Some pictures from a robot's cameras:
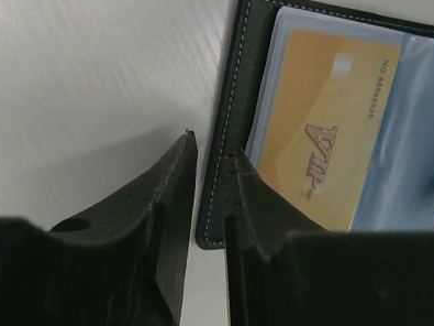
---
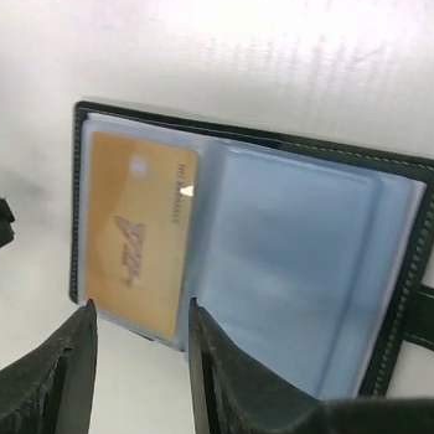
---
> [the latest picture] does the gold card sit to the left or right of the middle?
left
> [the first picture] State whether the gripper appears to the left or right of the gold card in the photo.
left
